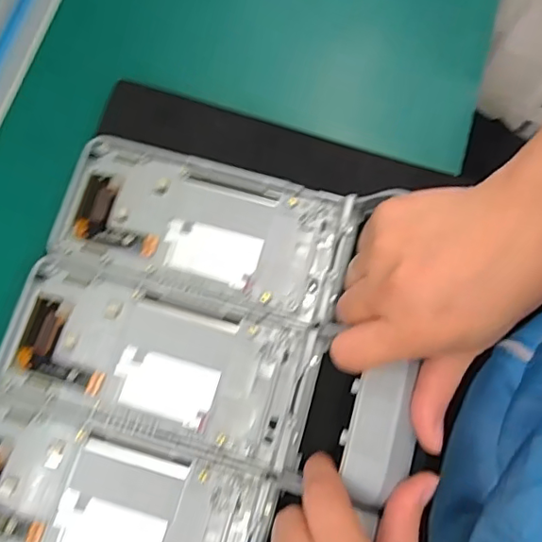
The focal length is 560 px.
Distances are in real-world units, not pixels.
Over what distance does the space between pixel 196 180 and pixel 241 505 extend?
19.1 centimetres

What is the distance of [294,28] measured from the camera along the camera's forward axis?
46.5cm

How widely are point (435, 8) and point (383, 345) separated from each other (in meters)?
0.323

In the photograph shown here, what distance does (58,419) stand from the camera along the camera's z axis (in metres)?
0.307

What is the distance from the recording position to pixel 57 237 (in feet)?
1.112

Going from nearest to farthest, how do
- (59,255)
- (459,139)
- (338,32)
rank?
(59,255)
(338,32)
(459,139)

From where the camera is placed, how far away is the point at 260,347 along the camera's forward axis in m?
0.322

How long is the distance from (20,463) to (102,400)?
0.174ft

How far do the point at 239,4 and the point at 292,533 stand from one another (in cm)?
38.9

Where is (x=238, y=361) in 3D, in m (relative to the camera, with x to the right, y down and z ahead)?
(-0.019, 0.052, 0.321)

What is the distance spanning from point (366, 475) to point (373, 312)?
78 mm

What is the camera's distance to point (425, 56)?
1.567ft

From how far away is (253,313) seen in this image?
326 millimetres

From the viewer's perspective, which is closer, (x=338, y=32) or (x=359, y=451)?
(x=359, y=451)

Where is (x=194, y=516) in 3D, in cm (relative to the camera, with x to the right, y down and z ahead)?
(-4.1, 13.1, 29.9)

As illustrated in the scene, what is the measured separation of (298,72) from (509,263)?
306mm

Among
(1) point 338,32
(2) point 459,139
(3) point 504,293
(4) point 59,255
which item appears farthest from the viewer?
(2) point 459,139

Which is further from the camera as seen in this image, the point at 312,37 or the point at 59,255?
the point at 312,37

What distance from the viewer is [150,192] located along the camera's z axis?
0.344m

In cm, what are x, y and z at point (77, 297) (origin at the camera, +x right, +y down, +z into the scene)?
(-11.2, 1.6, 32.4)

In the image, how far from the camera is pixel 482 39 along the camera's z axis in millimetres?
471

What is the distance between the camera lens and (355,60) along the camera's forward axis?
482mm
